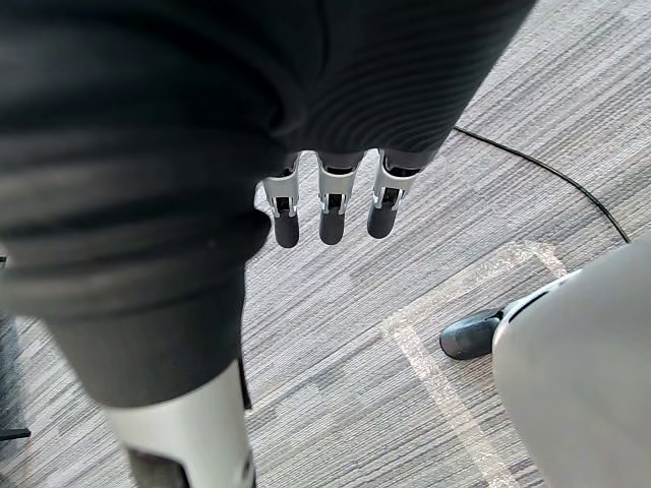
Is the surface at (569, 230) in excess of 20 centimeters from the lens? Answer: Yes.
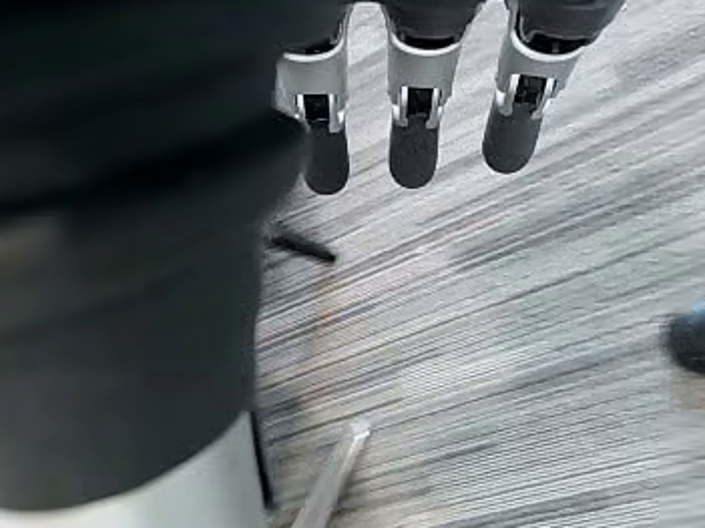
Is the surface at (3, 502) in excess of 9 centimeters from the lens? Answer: No.
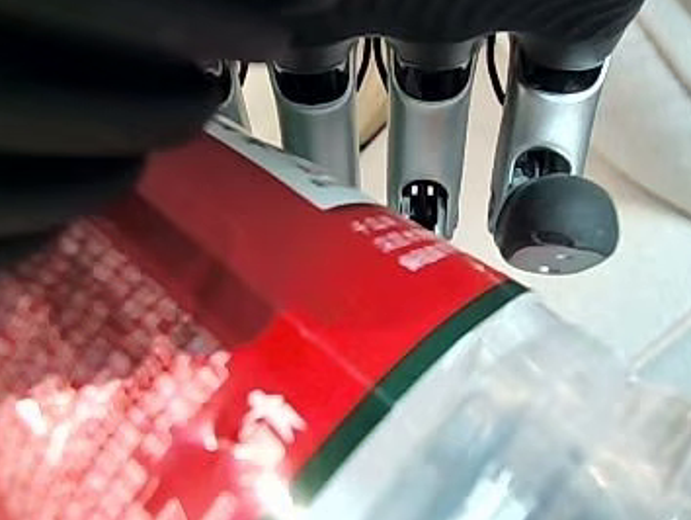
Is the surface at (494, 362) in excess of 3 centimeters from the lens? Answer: Yes.
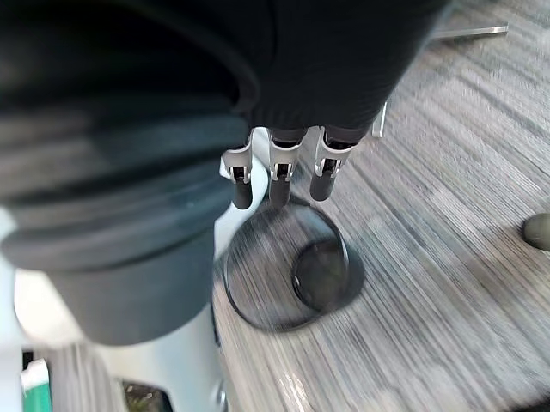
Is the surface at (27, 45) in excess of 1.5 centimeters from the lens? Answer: Yes.
